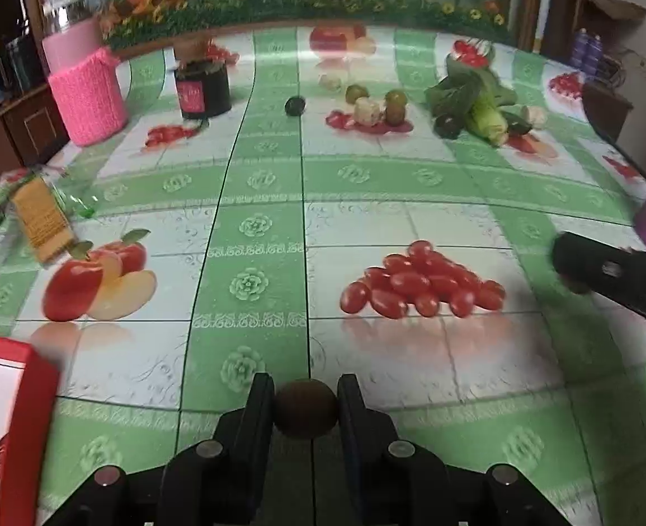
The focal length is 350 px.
[request] Camera-to-spot at x=121, y=80 range (m)?
[reply] about 0.409 m
[request] I'm wondering how far the spot at x=569, y=201 is from the spot at x=368, y=329. (Unit: m)
[reply] about 0.244 m
[request] How far is the spot at x=315, y=241 to the spot at x=519, y=206 (m)?
[reply] about 0.167 m
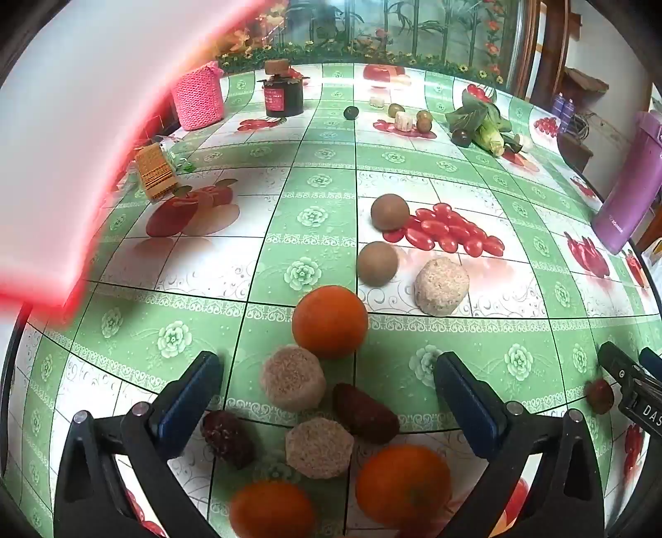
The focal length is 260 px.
[request] Camera-to-spot at x=340, y=80 range (m)?
[reply] about 0.368 m
[request] I'm wondering how far the spot at x=340, y=80 is from the spot at x=461, y=462. (Unit: m)
[reply] about 0.537 m
[request] How far is the spot at x=147, y=346 to the spot at x=131, y=257 (m)?
[reply] about 0.083 m
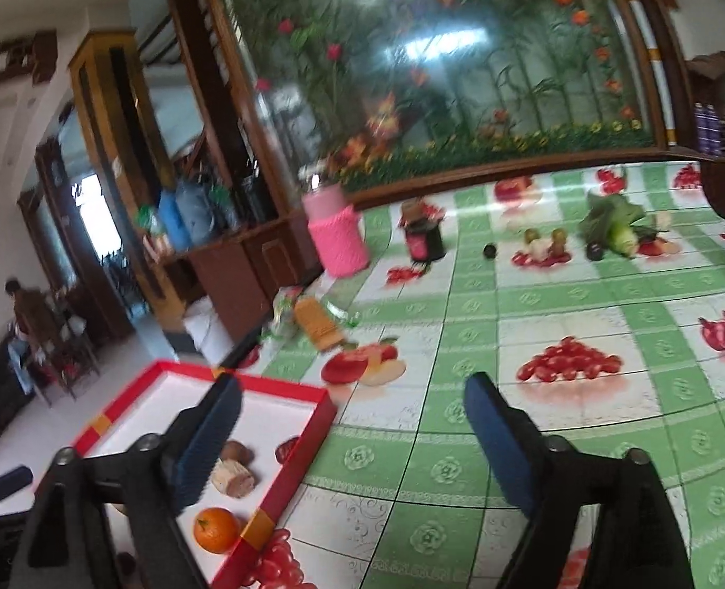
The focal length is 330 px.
[request] Camera-to-spot at x=130, y=288 range (m)?
[reply] about 3.540 m
[request] I'm wondering how far the spot at x=130, y=288 is from the spot at x=377, y=493. (Unit: m)
[reply] about 4.576 m
[request] How far is the spot at x=434, y=208 to the spot at x=548, y=231 (m)?
[reply] about 0.224 m
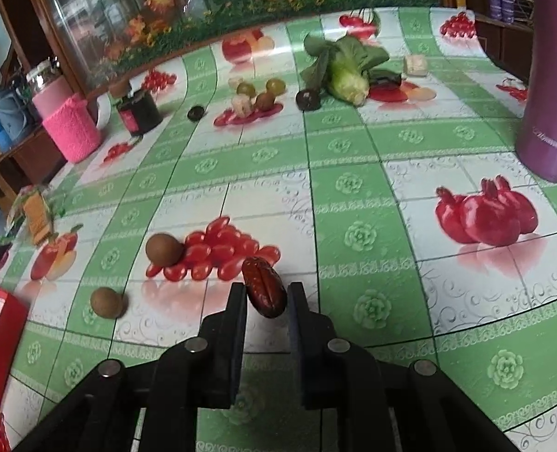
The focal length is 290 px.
[request] Camera-to-spot at x=147, y=228 range (m)?
[reply] about 0.222 m
[request] I'm wondering how far the spot at x=285, y=86 is from the spot at x=96, y=16. (Unit: m)
[reply] about 1.239 m
[request] How far is the spot at x=215, y=213 to the spot at x=398, y=231 (m)?
[reply] about 0.132 m
